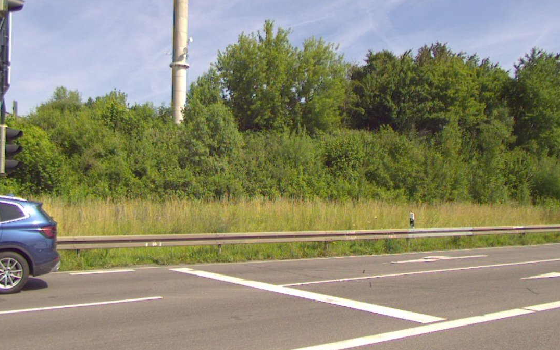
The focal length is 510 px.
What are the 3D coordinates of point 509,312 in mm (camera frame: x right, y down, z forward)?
(3176, 1862, 7662)

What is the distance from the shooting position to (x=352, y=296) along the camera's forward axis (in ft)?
28.0

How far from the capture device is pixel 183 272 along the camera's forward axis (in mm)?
11066

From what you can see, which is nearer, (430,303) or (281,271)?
(430,303)

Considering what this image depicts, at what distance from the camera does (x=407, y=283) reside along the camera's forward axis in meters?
10.2

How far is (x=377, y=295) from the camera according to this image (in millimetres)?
8844

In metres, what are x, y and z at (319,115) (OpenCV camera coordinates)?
(3.12, -4.74, 43.83)

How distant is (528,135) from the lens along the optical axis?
5288 cm

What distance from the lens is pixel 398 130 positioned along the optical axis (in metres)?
49.1

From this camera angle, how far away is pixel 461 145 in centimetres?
4891

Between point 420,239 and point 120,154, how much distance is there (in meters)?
18.6

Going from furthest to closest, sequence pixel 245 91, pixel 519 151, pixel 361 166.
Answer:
pixel 519 151 > pixel 245 91 > pixel 361 166

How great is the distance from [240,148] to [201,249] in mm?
24454

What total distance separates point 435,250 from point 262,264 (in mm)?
7430

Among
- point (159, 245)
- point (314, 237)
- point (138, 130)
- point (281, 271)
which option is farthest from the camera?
point (138, 130)

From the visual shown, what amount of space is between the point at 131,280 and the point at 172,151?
24.1m

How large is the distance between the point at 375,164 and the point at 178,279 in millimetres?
31735

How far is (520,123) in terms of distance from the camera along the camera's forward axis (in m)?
53.7

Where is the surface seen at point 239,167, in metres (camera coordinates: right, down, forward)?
(-2.82, -0.47, 35.04)

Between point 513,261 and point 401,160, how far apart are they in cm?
2751

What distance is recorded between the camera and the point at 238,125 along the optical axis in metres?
42.2

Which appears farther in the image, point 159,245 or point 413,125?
point 413,125

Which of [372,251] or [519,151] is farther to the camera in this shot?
[519,151]
